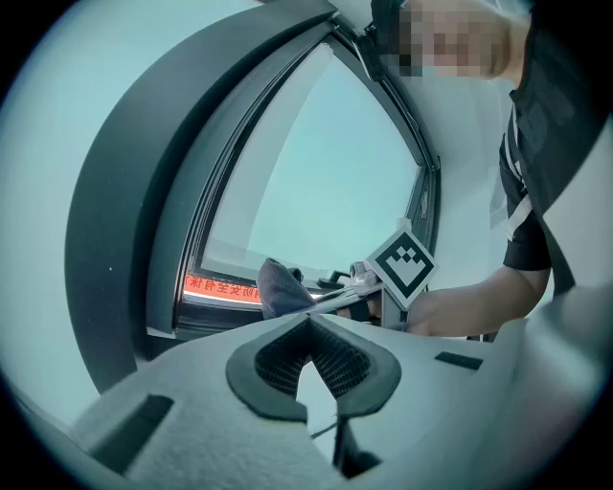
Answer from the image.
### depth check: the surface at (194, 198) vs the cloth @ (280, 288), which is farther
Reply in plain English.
The farther one is the cloth @ (280, 288).

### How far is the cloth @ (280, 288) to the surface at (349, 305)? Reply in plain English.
Roughly 8.8 centimeters.

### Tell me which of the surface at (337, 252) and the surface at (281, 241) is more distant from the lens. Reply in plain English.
The surface at (337, 252), by depth.

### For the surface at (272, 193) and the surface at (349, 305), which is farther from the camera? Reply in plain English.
My answer is the surface at (272, 193).

